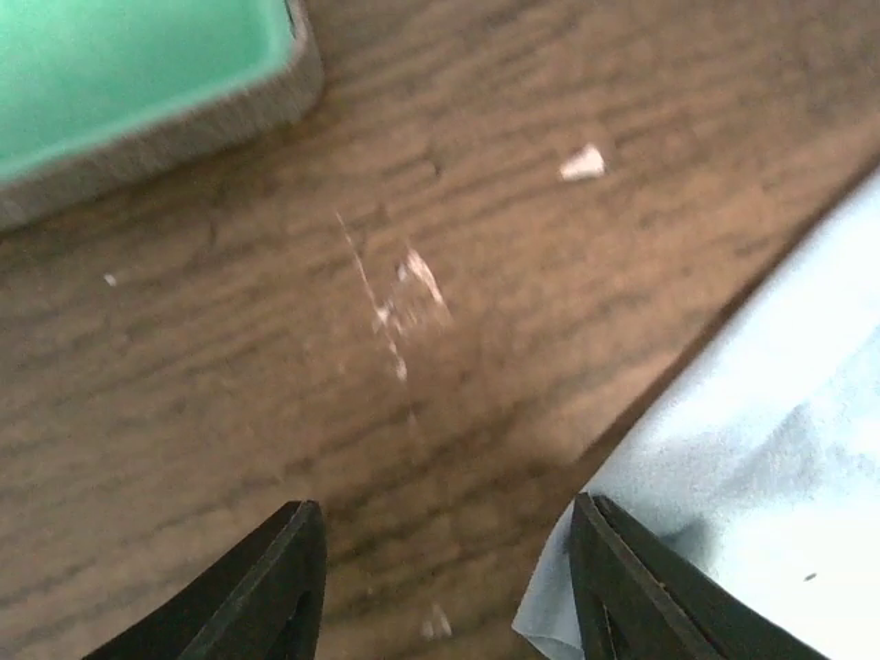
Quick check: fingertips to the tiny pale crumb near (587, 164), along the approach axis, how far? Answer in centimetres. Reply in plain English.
Along the tool axis, the tiny pale crumb near (587, 164) sits beyond the tool tip by 3.3 centimetres.

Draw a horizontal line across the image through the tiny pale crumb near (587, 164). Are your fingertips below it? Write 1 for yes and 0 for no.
1.

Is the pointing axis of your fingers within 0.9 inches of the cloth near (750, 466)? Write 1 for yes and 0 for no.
0

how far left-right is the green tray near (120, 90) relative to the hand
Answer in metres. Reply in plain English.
The left-right offset of the green tray near (120, 90) with respect to the end effector is 0.064 metres to the left.

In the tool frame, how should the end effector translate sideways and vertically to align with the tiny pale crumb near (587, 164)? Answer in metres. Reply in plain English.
To center the tiny pale crumb near (587, 164) on the tool axis, the gripper moves 0.026 metres to the right and 0.058 metres up.

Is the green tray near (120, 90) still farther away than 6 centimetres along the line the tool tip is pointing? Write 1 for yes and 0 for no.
0

